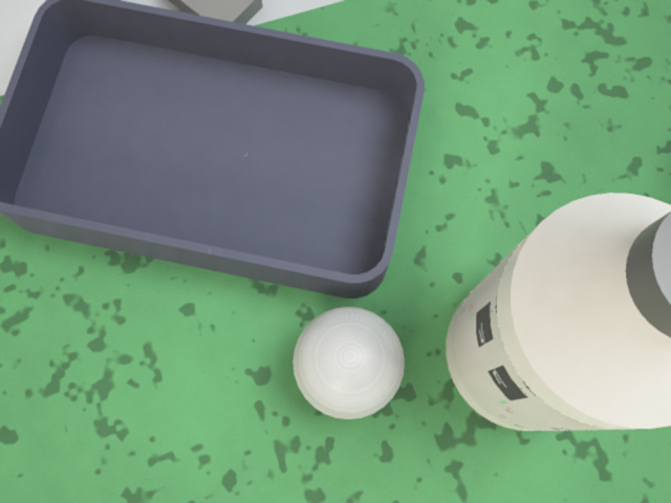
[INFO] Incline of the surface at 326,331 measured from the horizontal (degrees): 38
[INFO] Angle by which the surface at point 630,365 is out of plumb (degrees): 33
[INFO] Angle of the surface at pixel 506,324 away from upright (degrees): 0
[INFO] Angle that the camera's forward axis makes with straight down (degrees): 15
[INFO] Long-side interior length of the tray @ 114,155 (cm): 16
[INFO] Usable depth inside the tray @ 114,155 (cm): 3
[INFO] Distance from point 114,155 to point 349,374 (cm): 15
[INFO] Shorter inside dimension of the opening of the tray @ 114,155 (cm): 10
